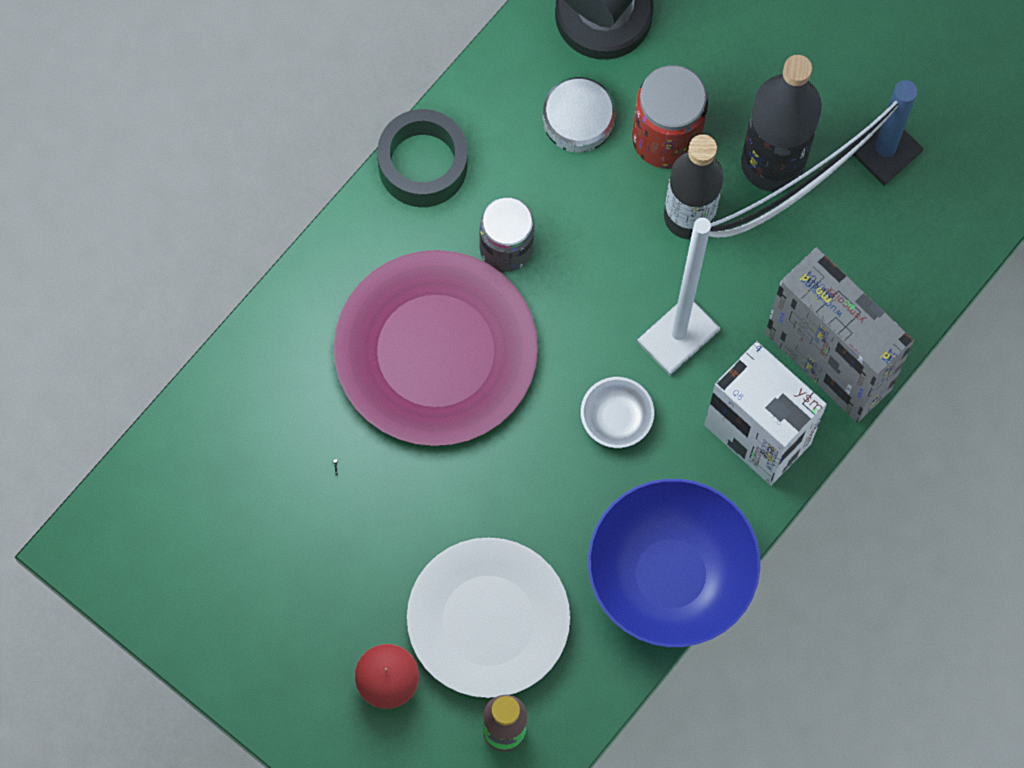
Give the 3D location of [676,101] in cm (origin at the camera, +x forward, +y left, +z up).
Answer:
(378.8, -18.7, 32.2)

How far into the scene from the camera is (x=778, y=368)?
3668 mm

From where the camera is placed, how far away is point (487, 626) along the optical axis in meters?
3.756

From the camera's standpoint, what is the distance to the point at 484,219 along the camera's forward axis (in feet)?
12.438

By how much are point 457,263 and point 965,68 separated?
0.654m

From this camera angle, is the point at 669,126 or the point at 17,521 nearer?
the point at 669,126

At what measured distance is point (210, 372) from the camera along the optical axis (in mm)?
3837

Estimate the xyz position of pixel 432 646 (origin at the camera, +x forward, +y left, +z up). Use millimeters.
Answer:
(3739, 89, -295)

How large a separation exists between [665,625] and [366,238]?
0.576 meters

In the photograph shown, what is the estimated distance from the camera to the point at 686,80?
3.796 m

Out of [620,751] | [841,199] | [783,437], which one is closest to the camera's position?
[783,437]

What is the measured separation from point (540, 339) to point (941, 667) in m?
1.135

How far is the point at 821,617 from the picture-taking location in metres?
4.737

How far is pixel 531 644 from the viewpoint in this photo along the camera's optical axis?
3749 mm

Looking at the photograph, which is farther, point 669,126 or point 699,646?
point 699,646

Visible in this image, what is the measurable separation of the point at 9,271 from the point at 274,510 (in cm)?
120.5

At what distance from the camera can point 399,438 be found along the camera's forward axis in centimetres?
379.9
